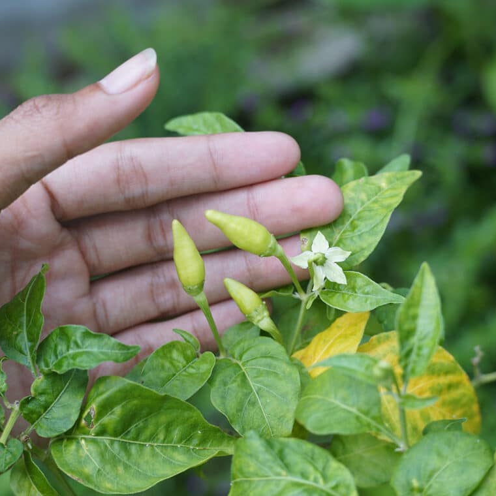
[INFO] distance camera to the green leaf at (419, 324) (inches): 9.8
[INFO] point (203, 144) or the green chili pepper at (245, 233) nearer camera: green chili pepper at (245, 233)
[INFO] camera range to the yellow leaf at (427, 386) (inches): 11.4
